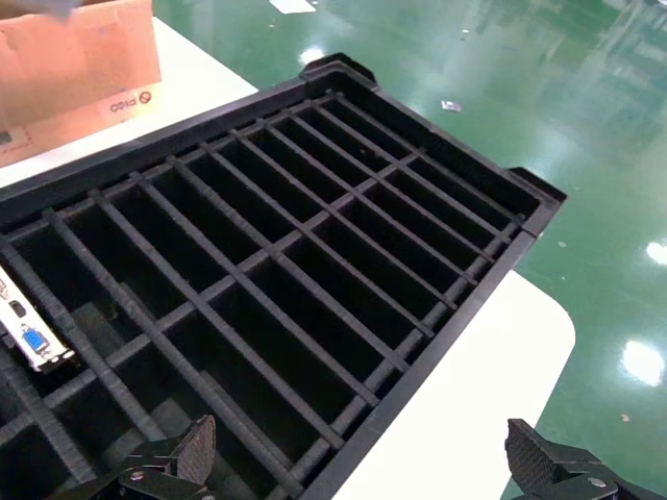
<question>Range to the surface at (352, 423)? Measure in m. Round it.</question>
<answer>The surface at (352, 423) sits 0.29 m from the camera.</answer>
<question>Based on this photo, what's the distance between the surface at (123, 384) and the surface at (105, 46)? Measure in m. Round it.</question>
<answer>The distance from the surface at (123, 384) to the surface at (105, 46) is 0.45 m.</answer>
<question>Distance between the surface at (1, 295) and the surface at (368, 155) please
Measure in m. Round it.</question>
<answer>The vector from the surface at (1, 295) to the surface at (368, 155) has a length of 0.37 m.</answer>
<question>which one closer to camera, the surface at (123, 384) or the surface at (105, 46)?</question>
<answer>Between the surface at (105, 46) and the surface at (123, 384), the nearer to the camera turns out to be the surface at (123, 384).</answer>
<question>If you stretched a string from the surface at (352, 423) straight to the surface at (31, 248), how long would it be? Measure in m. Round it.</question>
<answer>The Euclidean distance from the surface at (352, 423) to the surface at (31, 248) measures 0.29 m.</answer>
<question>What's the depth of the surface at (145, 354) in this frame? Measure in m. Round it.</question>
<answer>The image puts the surface at (145, 354) at a depth of 0.29 m.</answer>
